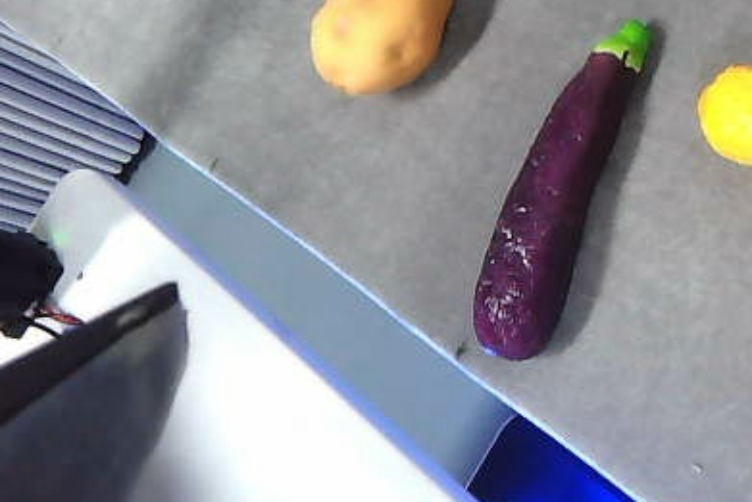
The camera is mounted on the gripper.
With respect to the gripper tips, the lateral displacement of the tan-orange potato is 59 mm left.
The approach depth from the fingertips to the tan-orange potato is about 321 mm.
